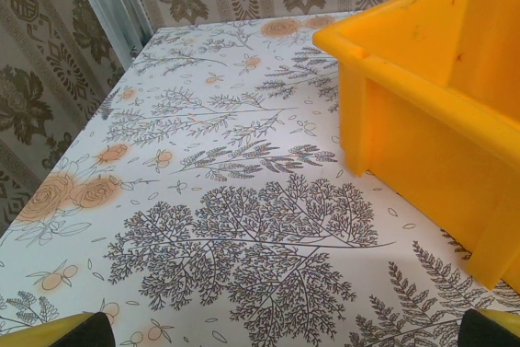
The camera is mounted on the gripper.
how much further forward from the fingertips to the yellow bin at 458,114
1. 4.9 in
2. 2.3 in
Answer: 2. 2.3 in
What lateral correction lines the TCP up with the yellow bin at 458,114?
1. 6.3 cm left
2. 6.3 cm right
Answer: 2. 6.3 cm right
